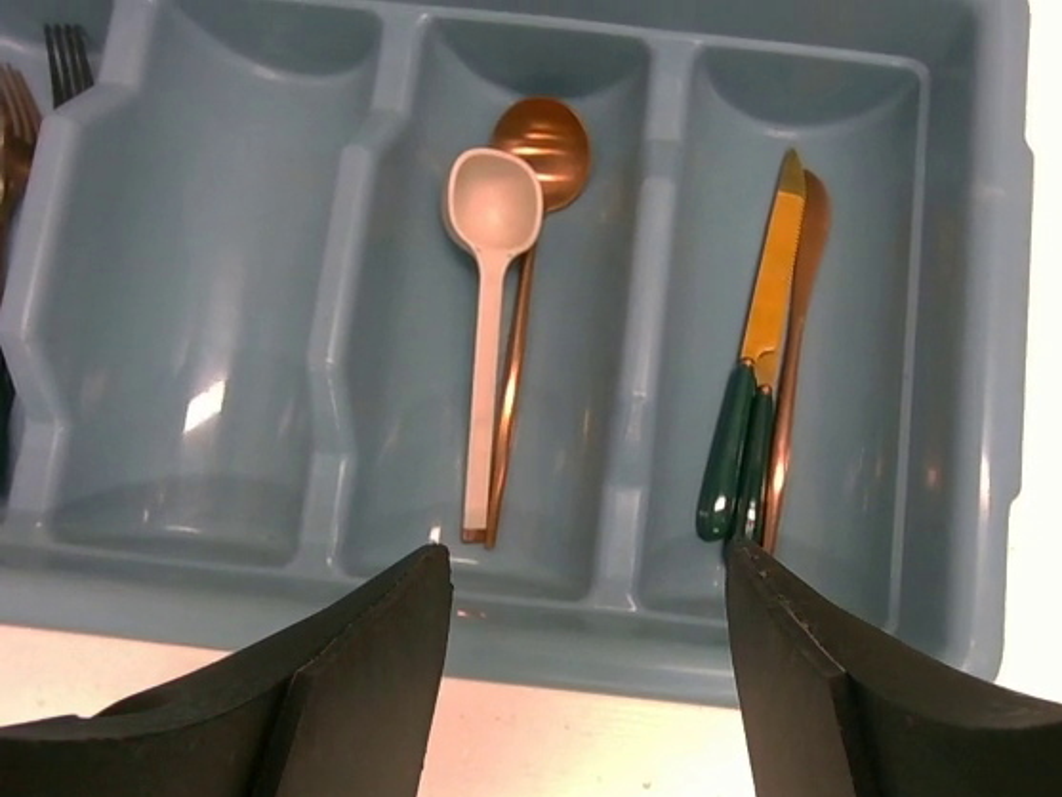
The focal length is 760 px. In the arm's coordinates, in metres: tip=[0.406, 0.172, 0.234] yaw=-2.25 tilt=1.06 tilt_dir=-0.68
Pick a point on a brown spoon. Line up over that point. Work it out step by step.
Brown spoon: at (540, 130)
Going straight down, the gripper lands at: (599, 581)
Gap right in the picture ≈ -0.026 m
Gap up in the picture ≈ 0.203 m
Picture right, in the arm's axes = (cos(yaw), sin(yaw)) = (cos(-2.25), sin(-2.25)) = (-0.628, -0.778)
Picture up, in the arm's axes = (-sin(yaw), cos(yaw)) = (0.778, -0.628)
Move = gap right × picture right + gap up × picture up = -0.026 × (-0.628, -0.778) + 0.203 × (0.778, -0.628) = (0.174, -0.107) m
Target = tip + move = (0.406, 0.172) + (0.174, -0.107) = (0.580, 0.065) m
Length of the move = √(0.174² + (-0.107)²) = 0.204 m
Lined up before the move (within 0.02 m)? 0.204 ≥ 0.02, so no
